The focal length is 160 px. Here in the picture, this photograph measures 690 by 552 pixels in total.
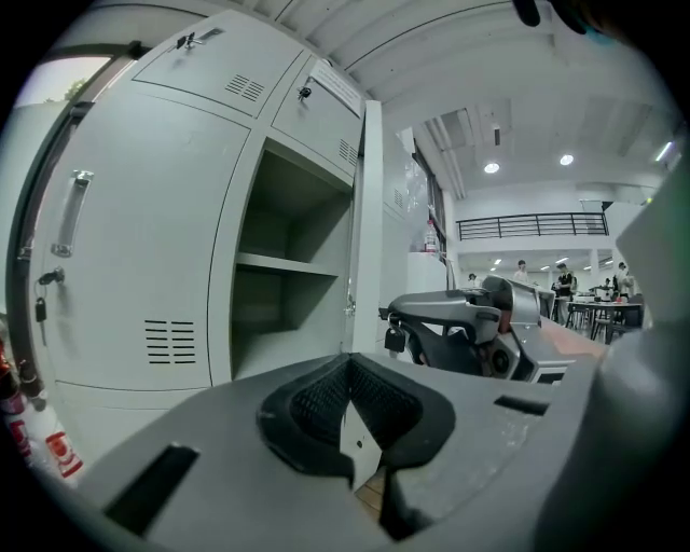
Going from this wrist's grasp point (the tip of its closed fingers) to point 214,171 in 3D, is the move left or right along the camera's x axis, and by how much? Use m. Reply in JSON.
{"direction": "left", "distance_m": 0.198}

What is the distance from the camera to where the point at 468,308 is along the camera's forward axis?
0.128 meters

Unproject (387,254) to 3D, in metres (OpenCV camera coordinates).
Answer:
(0.134, -0.066, 0.516)

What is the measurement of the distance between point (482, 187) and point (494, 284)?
24.395 ft

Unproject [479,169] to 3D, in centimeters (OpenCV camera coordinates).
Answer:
(442.2, -352.1, 394.7)

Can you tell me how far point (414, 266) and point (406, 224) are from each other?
181 mm

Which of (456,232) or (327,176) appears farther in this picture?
(456,232)

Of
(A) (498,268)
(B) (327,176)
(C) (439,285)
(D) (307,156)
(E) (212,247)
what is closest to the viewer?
(E) (212,247)

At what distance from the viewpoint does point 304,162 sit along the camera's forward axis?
0.976ft

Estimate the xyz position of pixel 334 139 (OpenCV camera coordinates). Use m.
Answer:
(-0.029, -0.344, 0.341)

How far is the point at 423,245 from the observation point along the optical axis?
85.7cm

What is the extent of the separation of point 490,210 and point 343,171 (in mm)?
6991

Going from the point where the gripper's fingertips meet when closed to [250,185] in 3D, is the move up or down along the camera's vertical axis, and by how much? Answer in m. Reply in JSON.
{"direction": "up", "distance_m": 0.195}

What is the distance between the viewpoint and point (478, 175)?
13.658 feet

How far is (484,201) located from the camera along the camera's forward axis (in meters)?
4.636

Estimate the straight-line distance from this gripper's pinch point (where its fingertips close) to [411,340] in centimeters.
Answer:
7.9

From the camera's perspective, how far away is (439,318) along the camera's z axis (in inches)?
5.48

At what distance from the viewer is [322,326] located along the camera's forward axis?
46.4 cm

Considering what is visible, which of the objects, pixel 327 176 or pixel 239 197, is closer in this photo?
pixel 239 197

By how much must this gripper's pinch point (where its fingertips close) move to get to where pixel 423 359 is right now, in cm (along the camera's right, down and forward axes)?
(6.8, 3.0, 3.1)

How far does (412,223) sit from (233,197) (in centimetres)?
82.8

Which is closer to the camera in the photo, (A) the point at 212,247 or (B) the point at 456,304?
(B) the point at 456,304

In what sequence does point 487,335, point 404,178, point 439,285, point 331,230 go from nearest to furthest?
point 487,335 < point 331,230 < point 404,178 < point 439,285

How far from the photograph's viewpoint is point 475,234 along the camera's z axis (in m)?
4.959

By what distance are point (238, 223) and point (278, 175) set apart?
0.221m

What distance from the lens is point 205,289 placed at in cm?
17.6

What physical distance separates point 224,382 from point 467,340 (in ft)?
1.058
